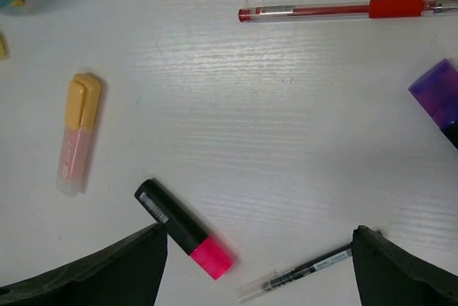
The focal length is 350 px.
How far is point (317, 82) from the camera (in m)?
0.23
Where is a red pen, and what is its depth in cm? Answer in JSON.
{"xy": [361, 10], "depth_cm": 20.7}
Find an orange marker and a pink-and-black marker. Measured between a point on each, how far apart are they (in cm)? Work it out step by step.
Orange marker: at (79, 132), depth ~ 29.7 cm
Pink-and-black marker: at (185, 230), depth ~ 29.8 cm
Difference in the image plane ~ 12.4 cm
Depth difference = 29.8 - 29.7 = 0.1 cm
Distance = sqrt(difference in the image plane**2 + depth difference**2) = sqrt(12.4**2 + 0.1**2) = 12.4 cm
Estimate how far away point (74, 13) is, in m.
0.27
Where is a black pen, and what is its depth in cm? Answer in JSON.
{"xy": [299, 270], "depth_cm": 28.6}
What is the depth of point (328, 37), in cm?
22.3
